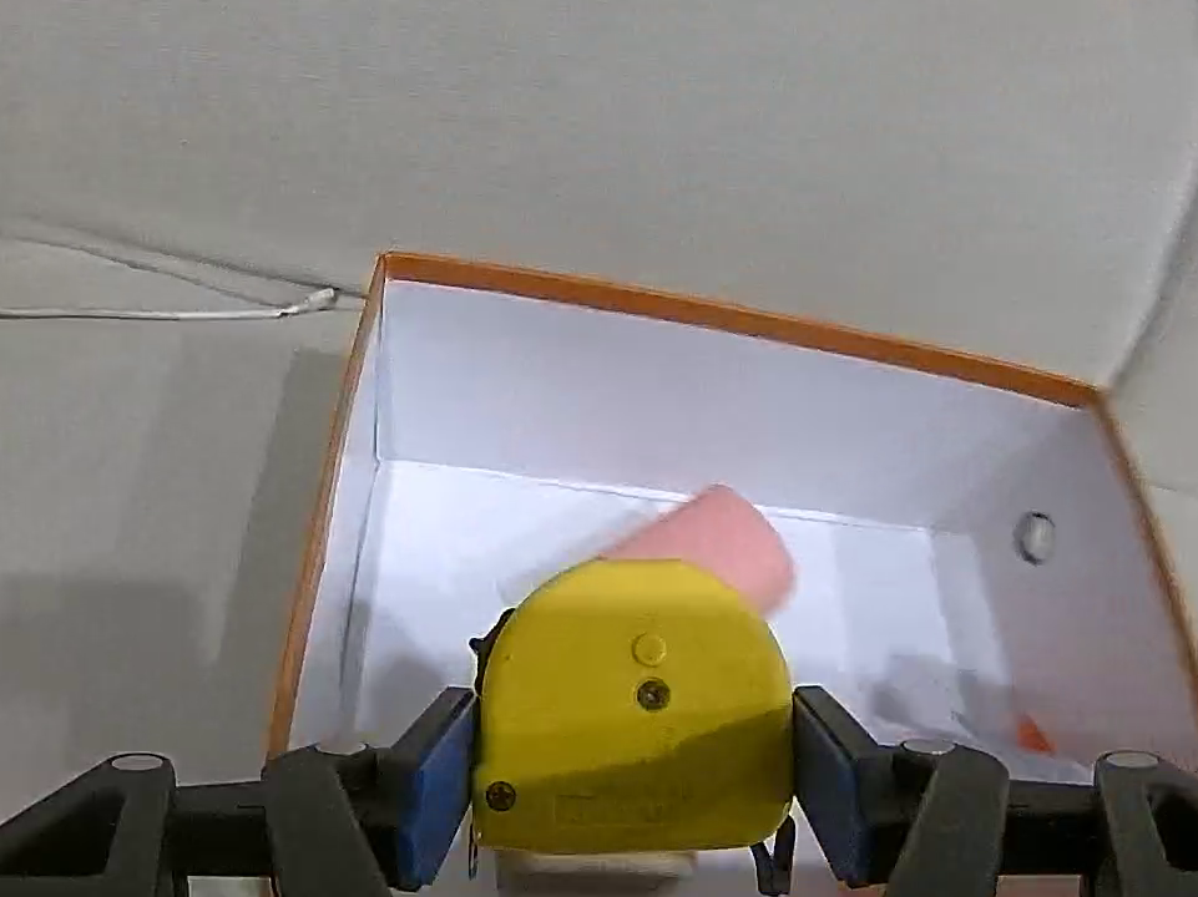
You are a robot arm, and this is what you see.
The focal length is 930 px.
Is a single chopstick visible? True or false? false
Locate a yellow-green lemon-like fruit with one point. I don't see the yellow-green lemon-like fruit anywhere in the frame.
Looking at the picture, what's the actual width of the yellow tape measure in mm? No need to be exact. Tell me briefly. About 51 mm.
